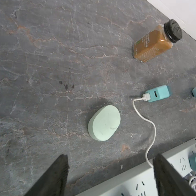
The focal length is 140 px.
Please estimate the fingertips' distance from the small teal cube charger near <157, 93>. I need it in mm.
It's 226 mm.
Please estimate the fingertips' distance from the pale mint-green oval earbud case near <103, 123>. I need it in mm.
It's 119 mm.
